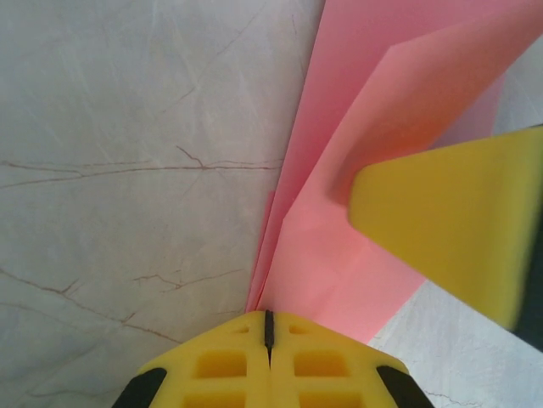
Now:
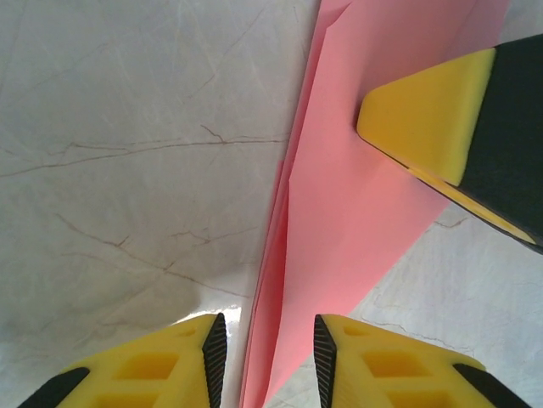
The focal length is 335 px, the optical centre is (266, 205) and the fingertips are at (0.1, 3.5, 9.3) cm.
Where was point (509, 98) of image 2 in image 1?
out of view
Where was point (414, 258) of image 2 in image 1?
[419, 305]
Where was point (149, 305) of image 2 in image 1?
[100, 368]
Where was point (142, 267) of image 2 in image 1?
[92, 319]
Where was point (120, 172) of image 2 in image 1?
[68, 200]
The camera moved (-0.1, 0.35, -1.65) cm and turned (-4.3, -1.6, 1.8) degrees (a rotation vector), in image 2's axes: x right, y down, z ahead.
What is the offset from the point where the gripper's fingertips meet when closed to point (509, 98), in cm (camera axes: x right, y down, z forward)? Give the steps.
Same point in image 1: out of view, so can't triangulate
Depth by eye ≈ 8.0 cm
Right of the camera = (x − centre x) × depth ÷ focal length = (509 − 266) × 8.0 ÷ 335 = 5.8 cm
Down from the camera = (y − centre y) × depth ÷ focal length = (98 − 205) × 8.0 ÷ 335 = -2.6 cm
Offset = (right, down, depth) − fingertips = (5.8, -2.6, 8.0) − (0.1, 3.5, 9.3) = (5.7, -6.1, -1.3) cm
Is that point where the fingertips would close? no
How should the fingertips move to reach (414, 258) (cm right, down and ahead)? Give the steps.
Same point in image 1: (419, 305)
Lens distortion: small
Without the rotation = (419, 305) rotated by (4.3, 1.6, -1.8) degrees = (430, 274)
Parallax in x = 430 − 414 = 16 px
Pixels from centre = 430 − 266 = 164 px
Depth = (focal length × move right − pixels from centre × move ahead) ÷ parallax = (335 × (-0.1) − 164 × (-1.65)) ÷ 16 = (-33.5 − (-270.6)) ÷ 16 = 237.1 ÷ 16 = 14.8 cm
Right of the camera = (x − centre x) × depth ÷ focal length = (414 − 266) × 14.8 ÷ 335 = 6.5 cm
Down from the camera = (y − centre y) × depth ÷ focal length = (258 − 205) × 14.8 ÷ 335 = 2.3 cm
Offset = (right, down, depth) − fingertips = (6.5, 2.3, 14.8) − (0.1, 3.5, 9.3) = (6.4, -1.2, 5.5) cm
Is that point where the fingertips would close? no
